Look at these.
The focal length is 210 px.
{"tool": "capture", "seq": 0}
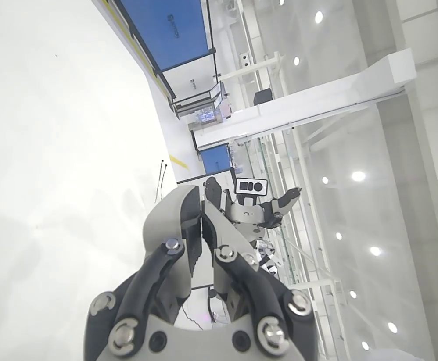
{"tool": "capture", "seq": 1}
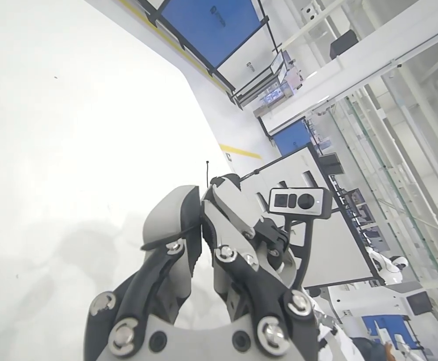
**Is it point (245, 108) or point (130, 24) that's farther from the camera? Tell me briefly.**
point (245, 108)

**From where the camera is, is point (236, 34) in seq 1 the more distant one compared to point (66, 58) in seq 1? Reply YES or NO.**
YES

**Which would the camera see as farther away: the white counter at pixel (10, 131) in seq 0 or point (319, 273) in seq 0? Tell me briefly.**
Looks like point (319, 273) in seq 0.

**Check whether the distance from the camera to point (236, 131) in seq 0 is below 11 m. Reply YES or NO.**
YES

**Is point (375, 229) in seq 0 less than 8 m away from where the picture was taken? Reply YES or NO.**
YES

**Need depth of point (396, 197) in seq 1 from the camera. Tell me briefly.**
Somewhere near 4.25 m.

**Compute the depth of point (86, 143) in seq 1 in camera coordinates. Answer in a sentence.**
I'd say 0.23 m.

